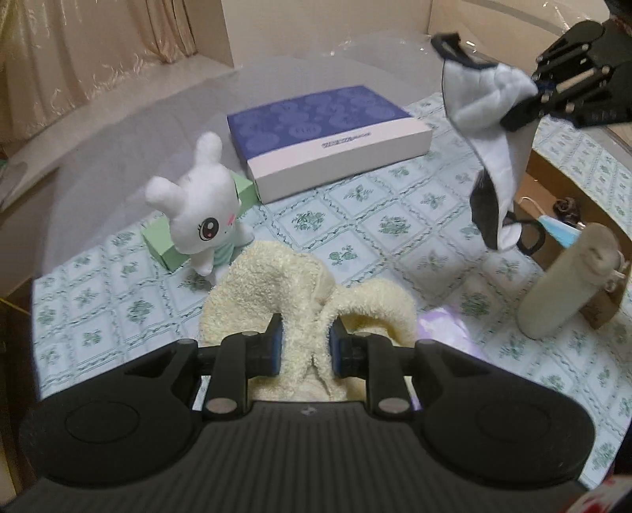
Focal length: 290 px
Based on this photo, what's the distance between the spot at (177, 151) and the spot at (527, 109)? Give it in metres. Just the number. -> 0.671
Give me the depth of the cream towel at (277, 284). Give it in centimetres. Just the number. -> 14.5
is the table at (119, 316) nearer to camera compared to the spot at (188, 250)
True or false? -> false
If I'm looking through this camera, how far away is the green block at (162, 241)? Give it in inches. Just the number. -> 15.7
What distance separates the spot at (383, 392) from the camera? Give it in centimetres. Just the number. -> 6.5
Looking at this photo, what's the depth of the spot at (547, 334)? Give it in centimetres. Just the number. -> 29.2
